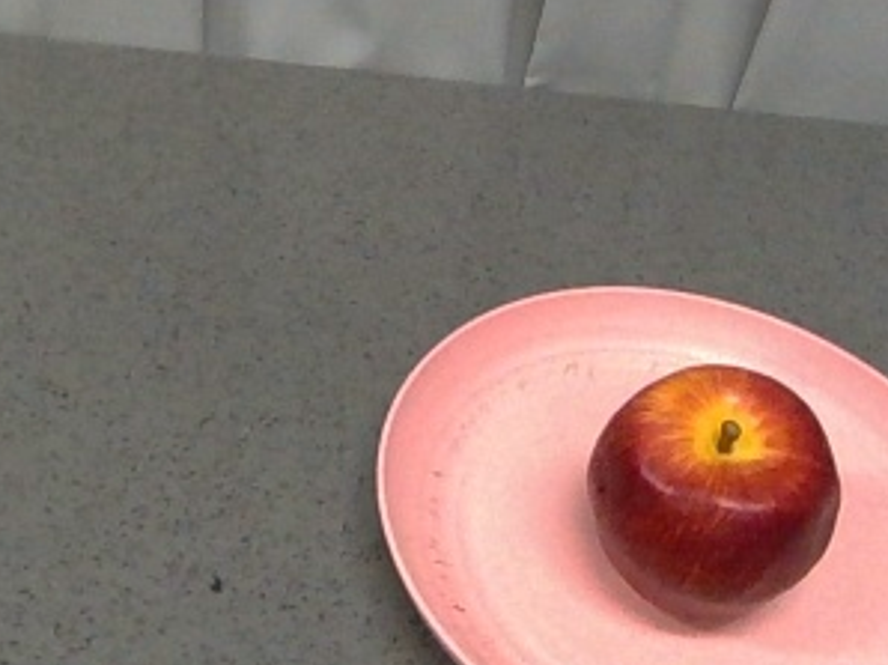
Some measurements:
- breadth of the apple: 8cm
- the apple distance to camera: 38cm
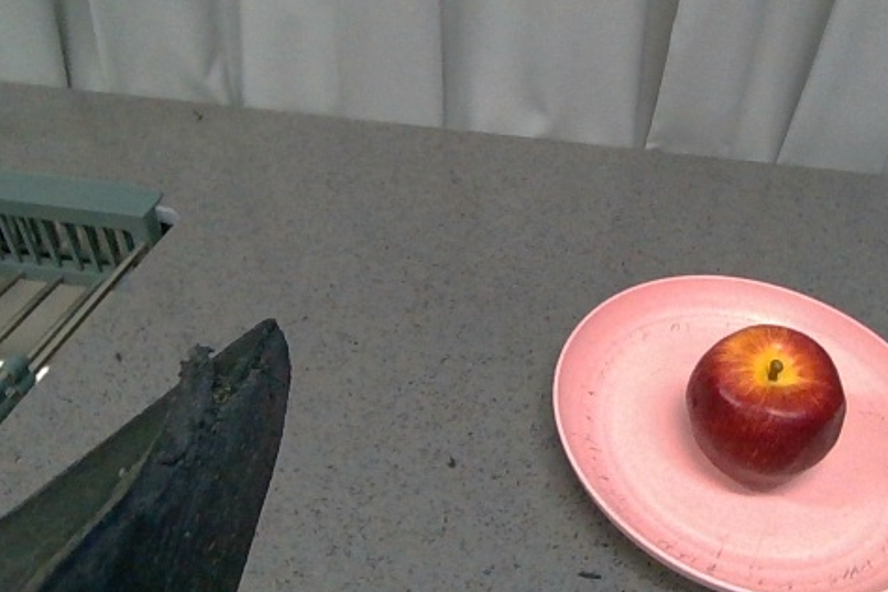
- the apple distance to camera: 38cm
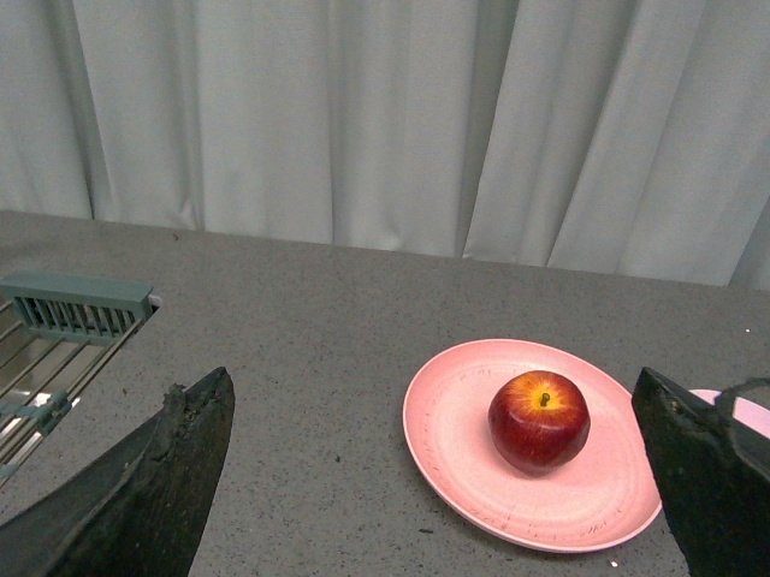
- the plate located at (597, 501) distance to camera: 39cm
